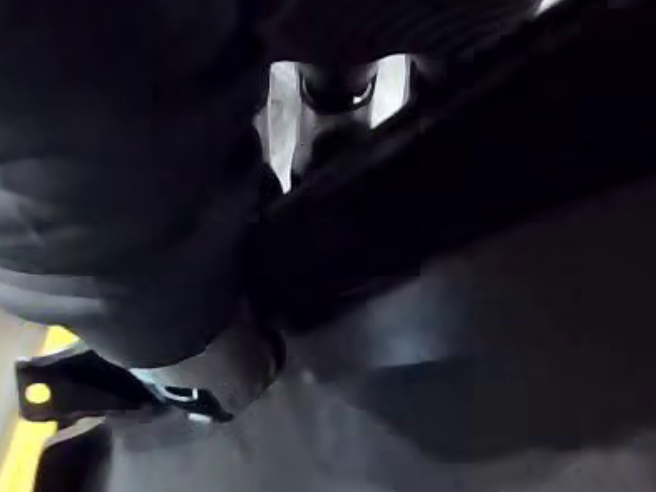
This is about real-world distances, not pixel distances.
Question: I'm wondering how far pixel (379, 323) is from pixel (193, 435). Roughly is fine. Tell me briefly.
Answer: About 64 millimeters apart.

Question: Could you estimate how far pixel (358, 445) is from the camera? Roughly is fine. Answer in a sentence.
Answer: The depth is 92 millimeters.

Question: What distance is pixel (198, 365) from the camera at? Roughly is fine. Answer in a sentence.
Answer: It's about 76 millimeters away.

